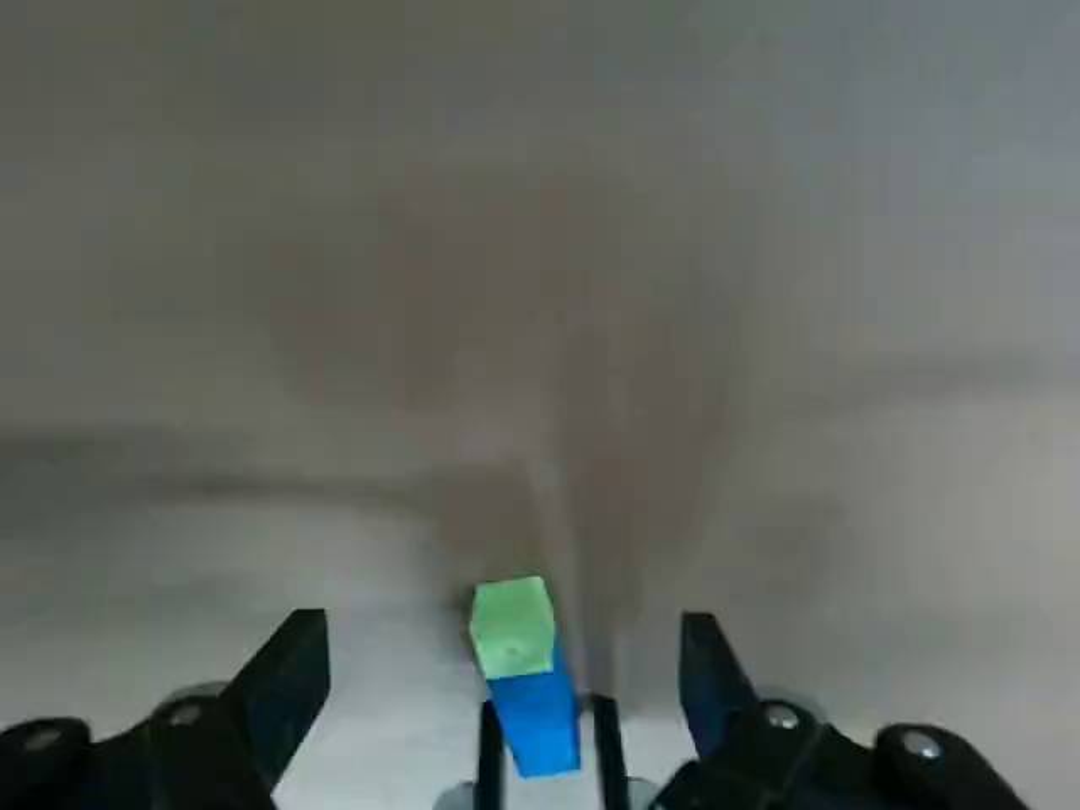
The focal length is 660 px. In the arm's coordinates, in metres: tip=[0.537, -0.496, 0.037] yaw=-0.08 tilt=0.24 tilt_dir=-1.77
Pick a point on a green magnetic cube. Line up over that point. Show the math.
Green magnetic cube: pixel (512, 625)
Going straight down, the gripper lands at: (519, 547)
Offset right in the image ≈ -0.001 m
Offset up in the image ≈ -0.010 m
Image right, in the arm's axes = (cos(yaw), sin(yaw)) = (cos(-0.08), sin(-0.08)) = (0.997, -0.080)
Image up, in the arm's axes = (-sin(yaw), cos(yaw)) = (0.080, 0.997)
Move = offset right * image right + offset up * image up = -0.001 * (0.997, -0.080) + (-0.010) * (0.080, 0.997) = (-0.002, -0.010) m
Target = tip + move = (0.537, -0.496) + (-0.002, -0.010) = (0.535, -0.506) m
Distance to move = sqrt((-0.002)^2 + (-0.010)^2) = 0.010 m
Already lined up (within 0.02 m)? 0.010 < 0.02, so yes
